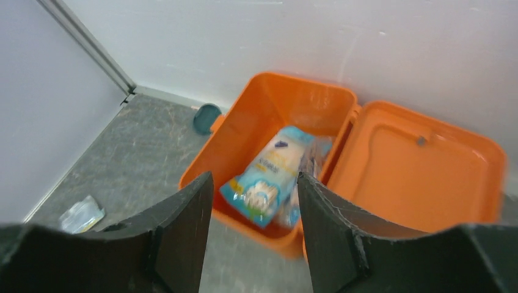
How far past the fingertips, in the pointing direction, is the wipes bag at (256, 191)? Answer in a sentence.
The remaining forward travel before the fingers are even with the wipes bag at (256, 191) is 4.5 inches.
